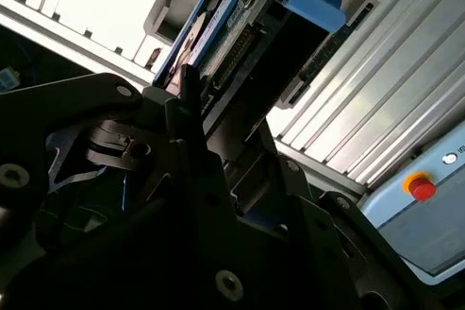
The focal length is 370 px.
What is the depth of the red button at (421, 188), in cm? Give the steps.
Physical size: about 3.0 cm
Edge pixels: (413, 180), (430, 197)
Size in the image = sqrt((430 - 413)^2 + (197 - 180)^2) = 24 px
Depth = focal length * physical size / size in the image = 370 * 3.0 / 24 = 46.2 cm
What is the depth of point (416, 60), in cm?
44.3
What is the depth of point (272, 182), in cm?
12.0
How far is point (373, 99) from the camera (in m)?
0.470
